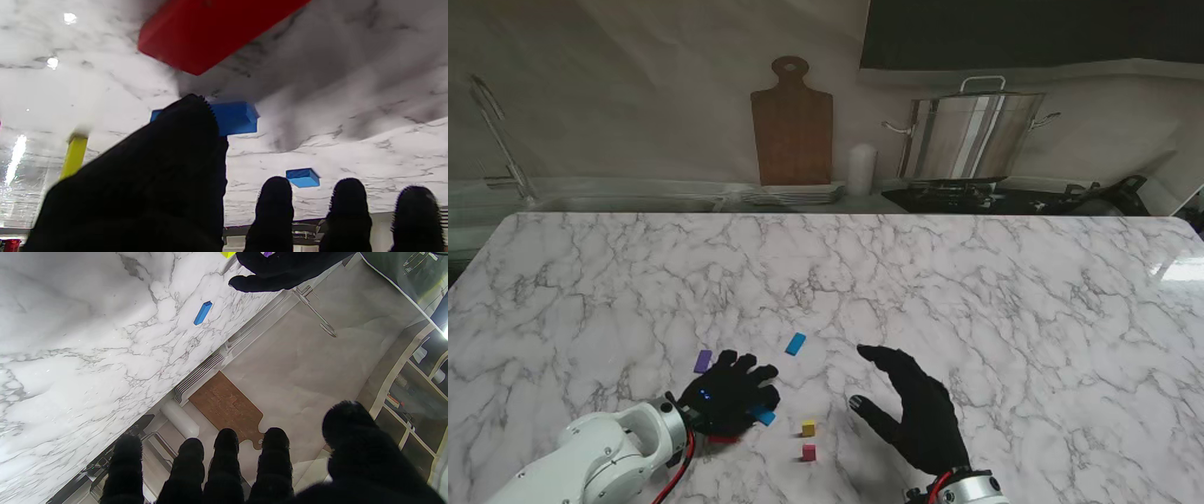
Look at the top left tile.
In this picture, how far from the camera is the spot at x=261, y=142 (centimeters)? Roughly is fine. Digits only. 17
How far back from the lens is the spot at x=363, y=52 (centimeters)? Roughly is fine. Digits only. 9
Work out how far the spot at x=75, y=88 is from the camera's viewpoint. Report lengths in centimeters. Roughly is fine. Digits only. 12
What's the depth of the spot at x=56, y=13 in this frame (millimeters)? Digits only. 78
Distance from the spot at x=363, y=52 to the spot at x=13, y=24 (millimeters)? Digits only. 99
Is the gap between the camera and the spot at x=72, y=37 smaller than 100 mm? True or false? True
